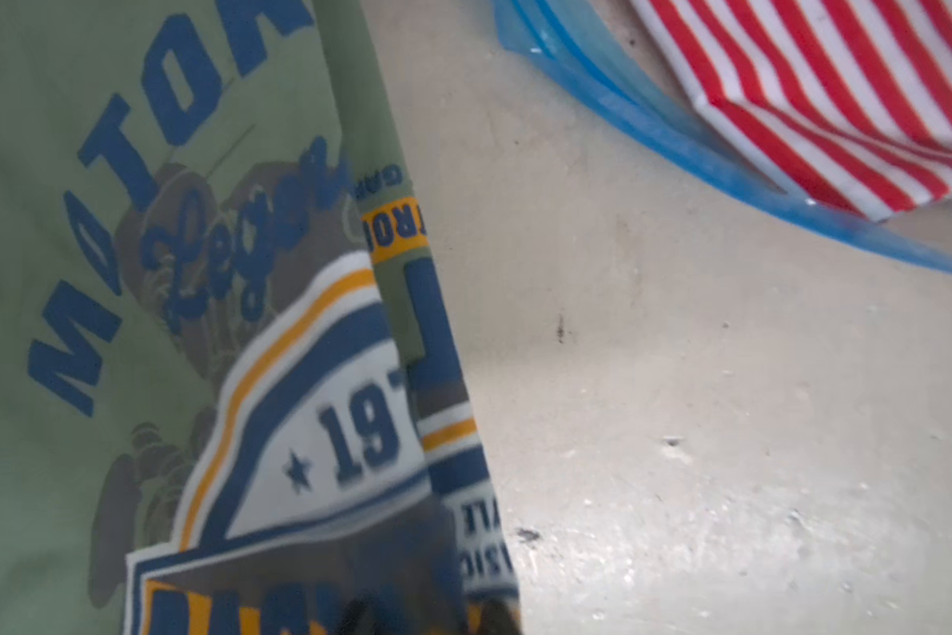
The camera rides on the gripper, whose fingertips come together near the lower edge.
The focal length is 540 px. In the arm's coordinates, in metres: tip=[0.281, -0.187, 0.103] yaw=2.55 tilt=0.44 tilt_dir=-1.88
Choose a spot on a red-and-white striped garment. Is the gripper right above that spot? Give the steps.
Red-and-white striped garment: at (912, 20)
Spot straight below the gripper: (432, 621)
Offset right in the picture ≈ 0.124 m
Offset up in the picture ≈ 0.124 m
Picture right, in the arm's axes = (cos(yaw), sin(yaw)) = (cos(2.55), sin(2.55)) = (-0.830, 0.558)
Picture up, in the arm's axes = (-sin(yaw), cos(yaw)) = (-0.558, -0.830)
Move = offset right * picture right + offset up * picture up = 0.124 * (-0.830, 0.558) + 0.124 * (-0.558, -0.830) = (-0.172, -0.034) m
Target = tip + move = (0.281, -0.187) + (-0.172, -0.034) = (0.109, -0.221) m
Length of the move = sqrt((-0.172)^2 + (-0.034)^2) = 0.175 m
Lined up (within 0.02 m)? 0.175 >= 0.02, so no
